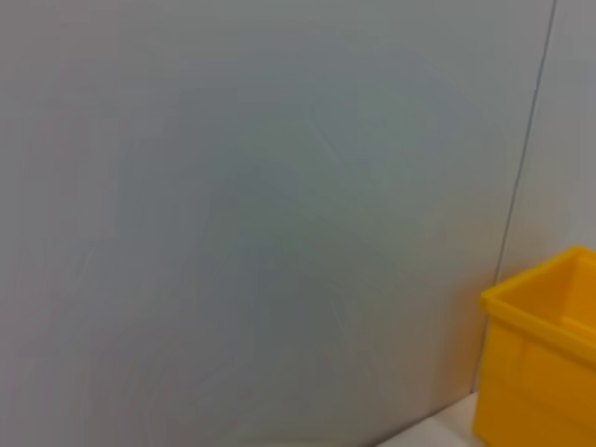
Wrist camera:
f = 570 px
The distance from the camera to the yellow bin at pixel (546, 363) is 13.6 inches.
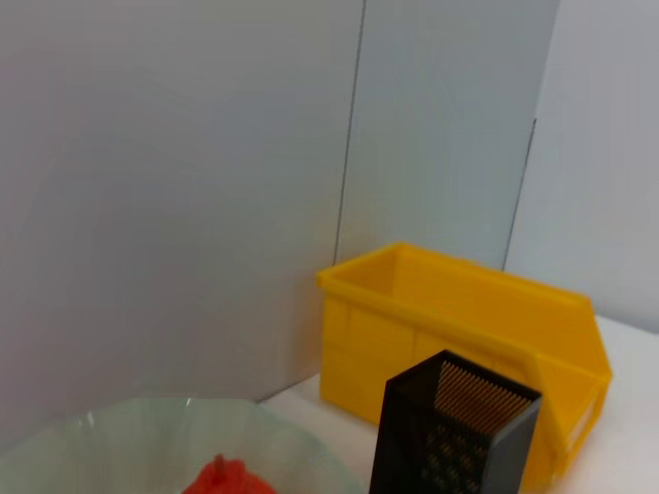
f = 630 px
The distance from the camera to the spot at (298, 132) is 18.9 inches.
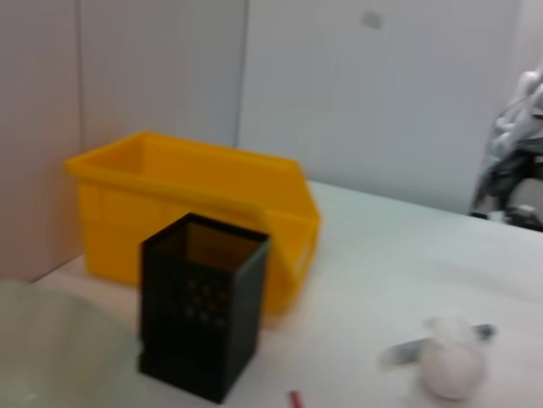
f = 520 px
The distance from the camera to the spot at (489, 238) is 28.3 inches.
